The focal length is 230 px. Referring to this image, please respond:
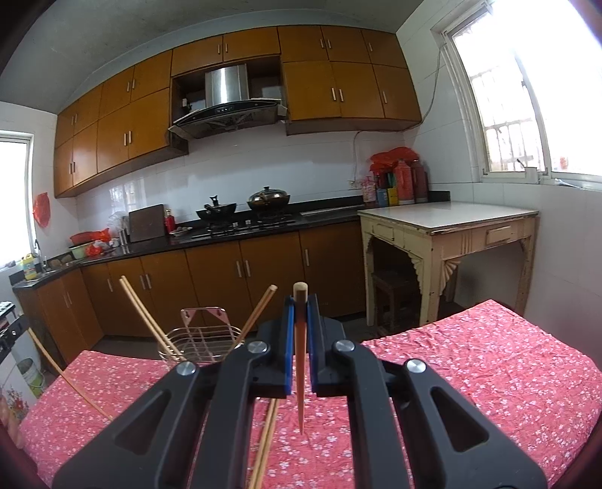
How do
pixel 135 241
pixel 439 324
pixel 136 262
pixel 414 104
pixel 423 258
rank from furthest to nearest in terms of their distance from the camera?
pixel 135 241, pixel 414 104, pixel 136 262, pixel 423 258, pixel 439 324

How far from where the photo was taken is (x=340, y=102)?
138.2 cm

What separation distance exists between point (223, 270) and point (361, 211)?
0.887 meters

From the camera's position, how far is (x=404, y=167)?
1.497 metres

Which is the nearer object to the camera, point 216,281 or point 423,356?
point 423,356

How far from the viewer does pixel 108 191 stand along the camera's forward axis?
1.635m

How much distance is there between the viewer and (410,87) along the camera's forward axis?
4.564ft

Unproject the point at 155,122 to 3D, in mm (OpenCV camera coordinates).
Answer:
(-1056, -898, 1267)

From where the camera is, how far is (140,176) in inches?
65.19

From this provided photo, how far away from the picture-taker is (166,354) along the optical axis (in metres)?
0.289

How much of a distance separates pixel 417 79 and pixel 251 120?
137.6 cm

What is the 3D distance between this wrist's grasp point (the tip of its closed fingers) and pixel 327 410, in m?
0.261

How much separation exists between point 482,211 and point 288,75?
4.825 feet

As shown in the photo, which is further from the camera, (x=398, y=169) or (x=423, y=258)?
(x=398, y=169)

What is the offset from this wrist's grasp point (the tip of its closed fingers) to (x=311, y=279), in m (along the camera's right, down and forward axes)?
(0.069, 0.174, 1.291)

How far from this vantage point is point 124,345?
1.316 metres

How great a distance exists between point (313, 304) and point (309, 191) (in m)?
1.790

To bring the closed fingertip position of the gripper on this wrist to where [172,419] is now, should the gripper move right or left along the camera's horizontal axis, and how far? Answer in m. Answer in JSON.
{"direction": "left", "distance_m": 0.036}

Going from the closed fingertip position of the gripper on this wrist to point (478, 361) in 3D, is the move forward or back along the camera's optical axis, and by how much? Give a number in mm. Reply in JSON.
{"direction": "forward", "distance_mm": 158}

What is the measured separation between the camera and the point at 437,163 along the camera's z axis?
4.742ft

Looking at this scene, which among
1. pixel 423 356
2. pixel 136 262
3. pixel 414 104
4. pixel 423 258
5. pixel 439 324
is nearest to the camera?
pixel 423 356

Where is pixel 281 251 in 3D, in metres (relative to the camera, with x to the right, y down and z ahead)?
(-0.110, 0.032, 1.362)

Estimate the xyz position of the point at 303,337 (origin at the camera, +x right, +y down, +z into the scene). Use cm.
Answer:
(0.2, 4.7, 11.3)

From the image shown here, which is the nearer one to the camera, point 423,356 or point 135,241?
point 423,356

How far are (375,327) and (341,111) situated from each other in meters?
1.448

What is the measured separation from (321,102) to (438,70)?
0.917 m

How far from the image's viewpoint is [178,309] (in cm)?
137.2
